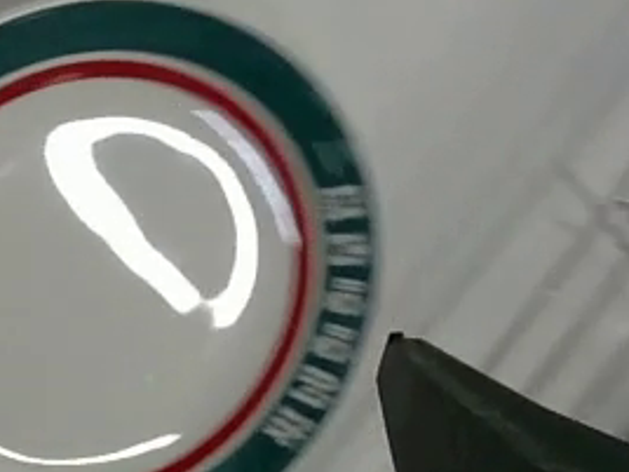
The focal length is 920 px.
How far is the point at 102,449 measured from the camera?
1.051ft

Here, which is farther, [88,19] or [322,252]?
[322,252]

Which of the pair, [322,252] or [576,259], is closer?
[322,252]

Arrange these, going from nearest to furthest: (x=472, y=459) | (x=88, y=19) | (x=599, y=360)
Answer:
(x=472, y=459) → (x=88, y=19) → (x=599, y=360)

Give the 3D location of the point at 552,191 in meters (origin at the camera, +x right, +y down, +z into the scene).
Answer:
(0.095, -0.018, 0.397)

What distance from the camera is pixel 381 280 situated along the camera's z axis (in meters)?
0.364

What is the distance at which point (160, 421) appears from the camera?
33.1 cm

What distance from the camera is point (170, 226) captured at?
309 mm

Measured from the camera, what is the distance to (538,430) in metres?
0.106

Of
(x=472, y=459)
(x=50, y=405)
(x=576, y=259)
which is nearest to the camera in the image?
(x=472, y=459)

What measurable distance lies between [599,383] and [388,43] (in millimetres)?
207

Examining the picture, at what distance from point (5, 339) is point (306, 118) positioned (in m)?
0.122

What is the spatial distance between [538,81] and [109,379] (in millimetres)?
200

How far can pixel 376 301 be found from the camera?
367mm

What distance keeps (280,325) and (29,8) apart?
5.96 inches

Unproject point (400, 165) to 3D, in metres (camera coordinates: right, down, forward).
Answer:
(0.030, -0.026, 0.352)

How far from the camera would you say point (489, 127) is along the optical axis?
0.369m

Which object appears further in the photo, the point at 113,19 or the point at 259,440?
the point at 259,440

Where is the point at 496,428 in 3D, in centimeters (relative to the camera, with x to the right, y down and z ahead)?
(1.9, 2.1, 10.6)

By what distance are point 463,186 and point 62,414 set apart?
6.93 inches

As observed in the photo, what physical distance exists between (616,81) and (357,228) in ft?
0.451

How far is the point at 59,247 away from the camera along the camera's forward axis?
0.289 m

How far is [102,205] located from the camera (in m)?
0.293
